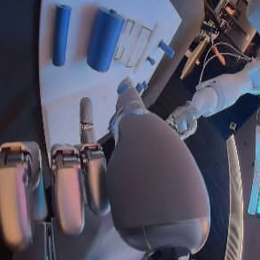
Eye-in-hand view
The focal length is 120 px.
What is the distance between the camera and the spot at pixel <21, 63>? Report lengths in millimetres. 79 mm
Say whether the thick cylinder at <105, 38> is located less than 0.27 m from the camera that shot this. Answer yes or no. yes
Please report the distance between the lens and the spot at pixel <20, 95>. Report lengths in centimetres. 9.5 cm
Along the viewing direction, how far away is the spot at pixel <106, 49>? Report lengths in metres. 0.124 m
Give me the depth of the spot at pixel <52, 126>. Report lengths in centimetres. 16.9 cm
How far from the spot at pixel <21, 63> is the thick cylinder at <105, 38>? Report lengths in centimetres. 9.3 cm
